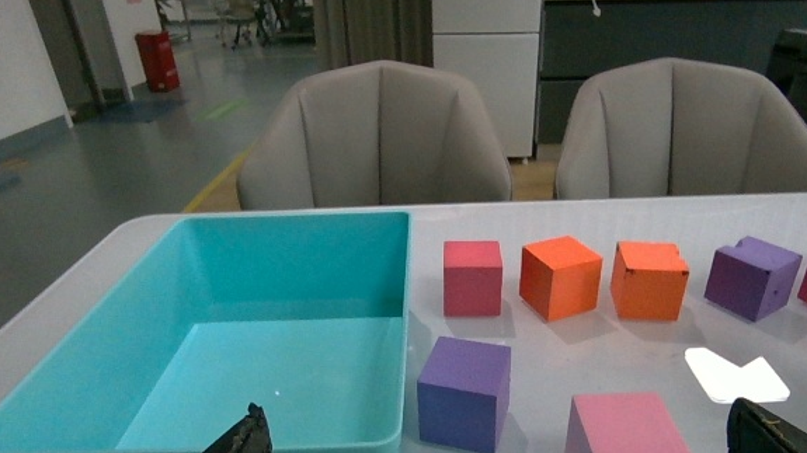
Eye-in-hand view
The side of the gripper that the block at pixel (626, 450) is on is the right.
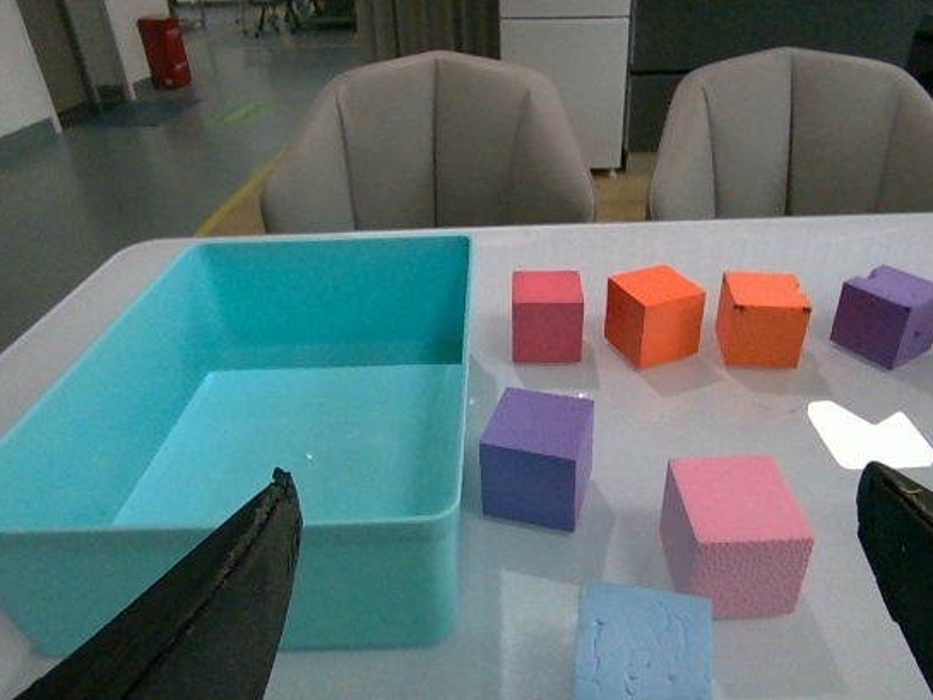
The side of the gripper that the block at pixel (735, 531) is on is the right.
